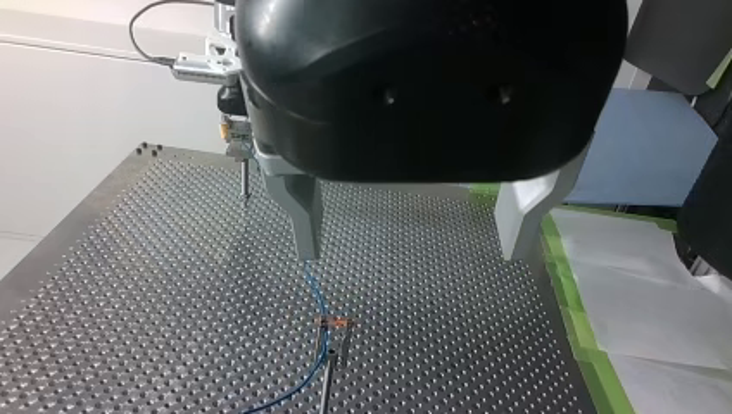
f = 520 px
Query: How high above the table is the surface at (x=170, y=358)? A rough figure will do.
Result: About 0 cm.
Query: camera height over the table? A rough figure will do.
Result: About 50 cm.
